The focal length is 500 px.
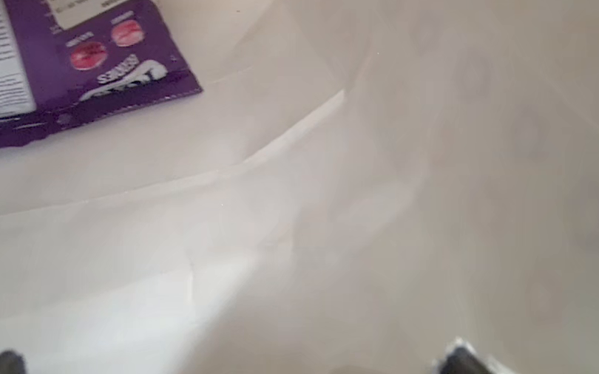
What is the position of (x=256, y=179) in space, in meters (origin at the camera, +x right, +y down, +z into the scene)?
(-0.020, -0.004, 0.222)

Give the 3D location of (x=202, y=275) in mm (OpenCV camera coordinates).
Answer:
(-38, 30, 193)

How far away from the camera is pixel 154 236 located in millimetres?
201

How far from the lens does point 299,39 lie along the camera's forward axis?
0.890 ft

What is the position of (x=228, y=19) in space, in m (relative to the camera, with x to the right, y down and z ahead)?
(-0.041, -0.090, 0.271)

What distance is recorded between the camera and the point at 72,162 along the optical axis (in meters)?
0.209

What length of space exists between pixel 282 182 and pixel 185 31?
10.2 centimetres

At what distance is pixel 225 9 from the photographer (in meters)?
0.275

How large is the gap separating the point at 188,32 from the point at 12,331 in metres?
0.158

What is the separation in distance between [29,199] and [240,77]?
0.375 ft

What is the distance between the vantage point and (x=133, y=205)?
0.206 meters

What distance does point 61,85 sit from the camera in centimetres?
22.4

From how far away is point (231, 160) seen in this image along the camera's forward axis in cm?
22.6

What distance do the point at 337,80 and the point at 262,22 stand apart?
0.056 metres

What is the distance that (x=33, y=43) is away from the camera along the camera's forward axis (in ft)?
0.717

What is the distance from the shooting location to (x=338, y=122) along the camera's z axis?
0.246 m
